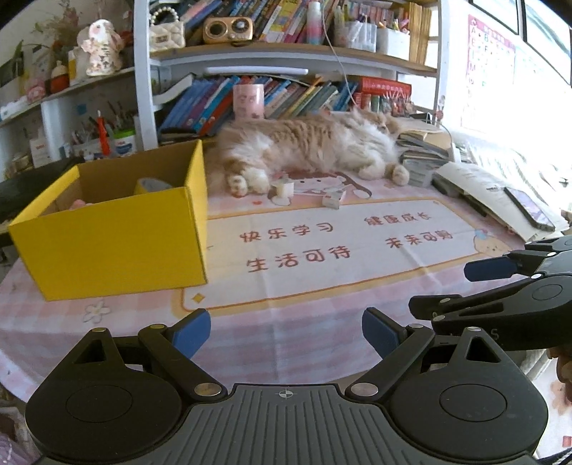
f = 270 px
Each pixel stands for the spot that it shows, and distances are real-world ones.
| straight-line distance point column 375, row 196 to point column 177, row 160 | 366 millimetres |
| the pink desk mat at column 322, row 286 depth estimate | 293 millimetres |
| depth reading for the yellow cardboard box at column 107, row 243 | 225 millimetres |
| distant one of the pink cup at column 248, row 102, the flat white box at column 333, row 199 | the pink cup |
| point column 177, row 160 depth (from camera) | 390 millimetres |
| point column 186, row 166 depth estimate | 398 millimetres |
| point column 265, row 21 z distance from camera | 580 millimetres |
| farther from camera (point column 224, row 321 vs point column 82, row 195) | point column 82, row 195 |
